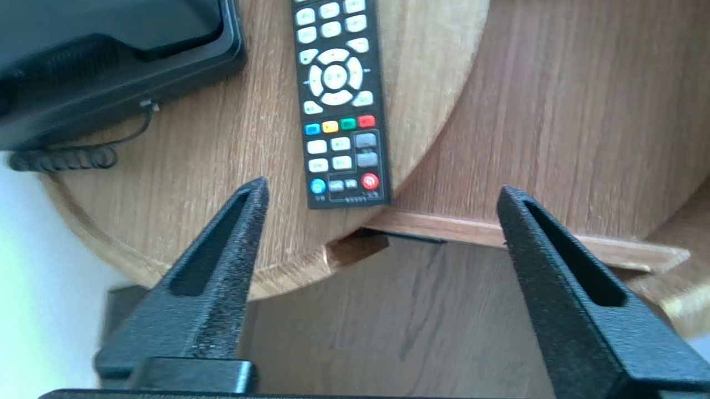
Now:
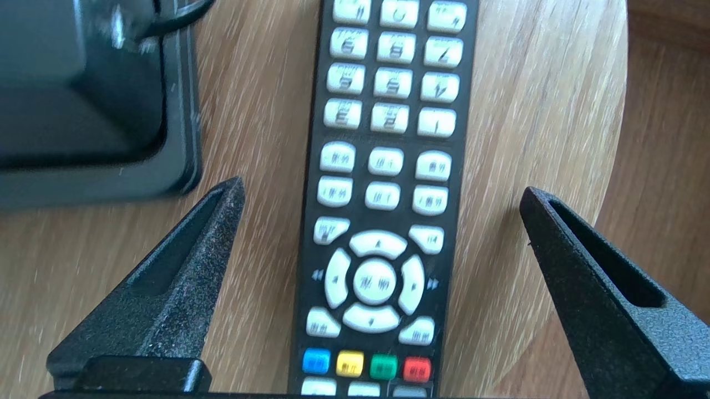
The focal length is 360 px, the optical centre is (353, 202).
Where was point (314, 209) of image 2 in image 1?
[298, 47]
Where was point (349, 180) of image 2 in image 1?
[313, 28]
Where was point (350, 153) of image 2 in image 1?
[311, 12]
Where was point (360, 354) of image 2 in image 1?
[333, 121]
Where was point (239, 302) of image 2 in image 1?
[278, 122]
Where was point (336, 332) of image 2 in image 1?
[319, 111]
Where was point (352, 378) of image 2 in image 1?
[333, 133]
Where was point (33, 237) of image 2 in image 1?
[183, 114]
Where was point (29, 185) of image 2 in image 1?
[175, 63]
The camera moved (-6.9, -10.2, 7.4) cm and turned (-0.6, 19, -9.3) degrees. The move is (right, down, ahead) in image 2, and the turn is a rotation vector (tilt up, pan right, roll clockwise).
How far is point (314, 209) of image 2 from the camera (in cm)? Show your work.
In image 1: (298, 47)
Lens distortion: small
With the camera's turn undone = (298, 47) rotated by (0.6, -19, 9.3) degrees = (195, 8)
Parallax in y = 8 − 209 = -201 px
Pixels from centre = 8 − 202 = -194 px
Depth = (focal length × move down − pixels from centre × move ahead) ÷ parallax = (360 × (-10.2) − (-194) × 7.4) ÷ (-201) = (-3672 − (-1435.6)) ÷ (-201) = -2236.4 ÷ (-201) = 11.1 cm
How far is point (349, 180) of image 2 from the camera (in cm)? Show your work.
In image 1: (313, 28)
Lens distortion: small
With the camera's turn undone = (313, 28) rotated by (0.6, -19, 9.3) degrees = (216, -6)
Parallax in y = -6 − 180 = -186 px
Pixels from centre = -6 − 202 = -208 px
Depth = (focal length × move down − pixels from centre × move ahead) ÷ parallax = (360 × (-10.2) − (-208) × 7.4) ÷ (-186) = (-3672 − (-1539.2)) ÷ (-186) = -2132.8 ÷ (-186) = 11.5 cm
